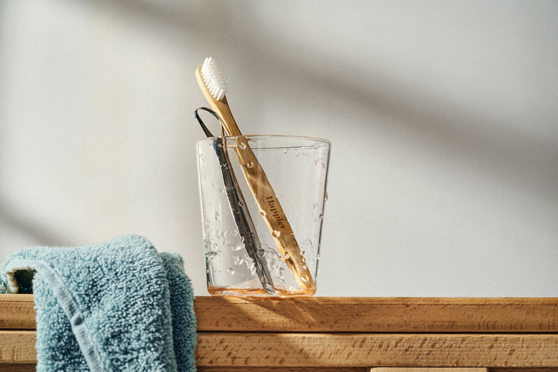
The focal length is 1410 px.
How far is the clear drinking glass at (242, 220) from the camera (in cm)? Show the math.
Edge pixels: (263, 134), (263, 296)
Physical span across the view ≈ 11.2 cm
Span in the image = 296 - 134 = 162 px
Depth = focal length * physical span / span in the image = 1410 * 11.2 / 162 = 97.5 cm
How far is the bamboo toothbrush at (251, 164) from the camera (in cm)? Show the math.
Edge pixels: (203, 64), (304, 289)
Physical span across the view ≈ 17.1 cm
Span in the image = sqrt((304 - 203)^2 + (289 - 64)^2) = 247 px
Depth = focal length * physical span / span in the image = 1410 * 17.1 / 247 = 97.6 cm
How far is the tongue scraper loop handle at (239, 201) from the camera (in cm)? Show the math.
Edge pixels: (201, 107), (273, 294)
Physical span across the view ≈ 13.8 cm
Span in the image = sqrt((273 - 201)^2 + (294 - 107)^2) = 200 px
Depth = focal length * physical span / span in the image = 1410 * 13.8 / 200 = 97.3 cm
